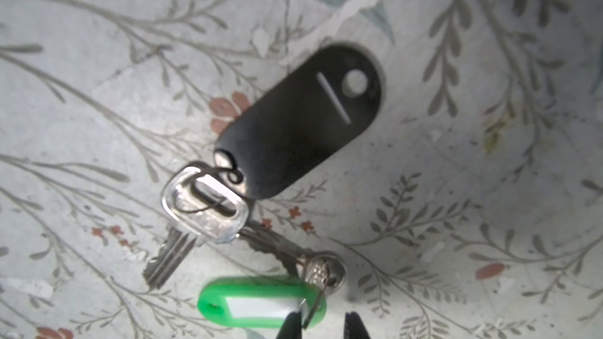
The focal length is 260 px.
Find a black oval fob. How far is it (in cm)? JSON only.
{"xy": [315, 111], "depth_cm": 6.6}
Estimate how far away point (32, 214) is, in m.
0.08
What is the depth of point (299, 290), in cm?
9.3
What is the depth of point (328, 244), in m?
0.09
